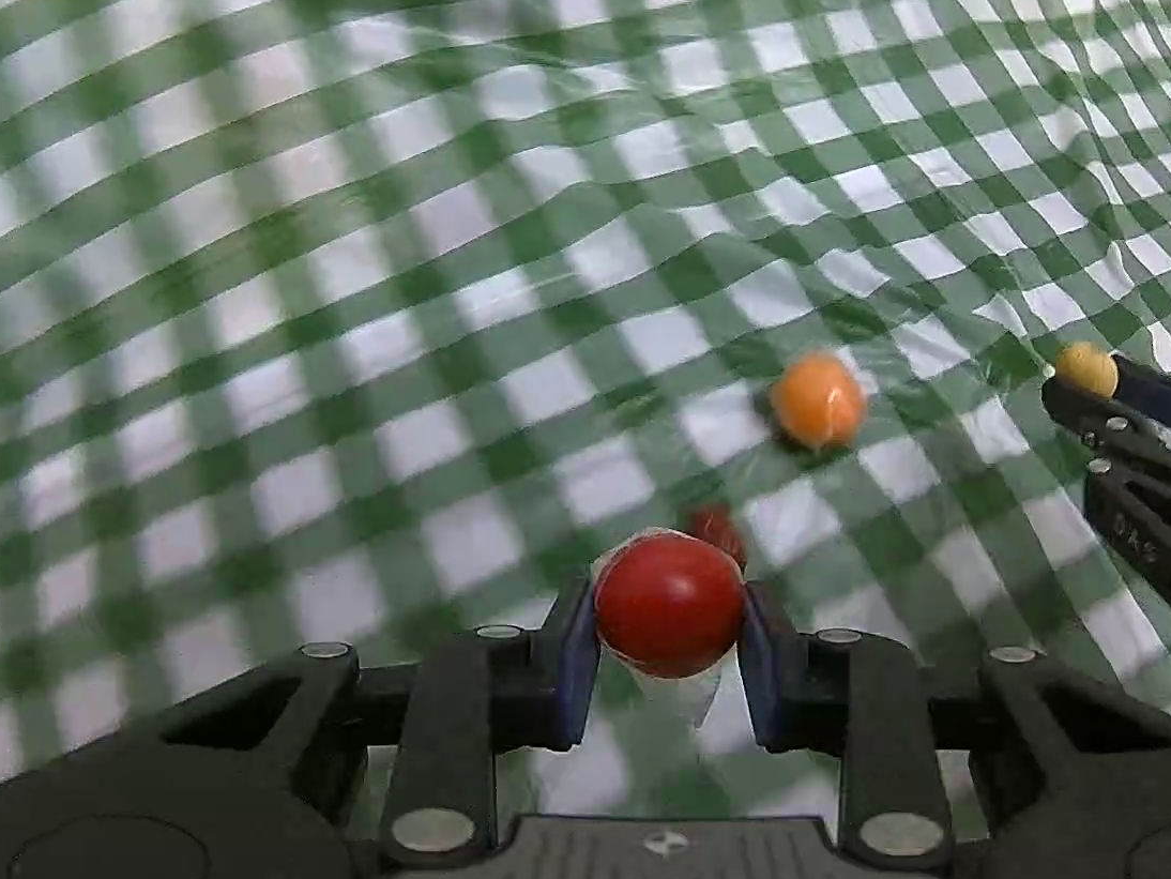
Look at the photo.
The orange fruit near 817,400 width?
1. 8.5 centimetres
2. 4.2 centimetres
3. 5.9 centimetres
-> 2
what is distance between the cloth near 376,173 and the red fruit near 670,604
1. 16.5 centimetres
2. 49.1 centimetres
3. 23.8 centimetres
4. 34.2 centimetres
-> 4
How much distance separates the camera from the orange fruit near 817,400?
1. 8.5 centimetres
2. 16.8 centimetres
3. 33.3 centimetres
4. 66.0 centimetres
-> 3
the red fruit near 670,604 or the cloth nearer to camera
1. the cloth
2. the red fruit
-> 2
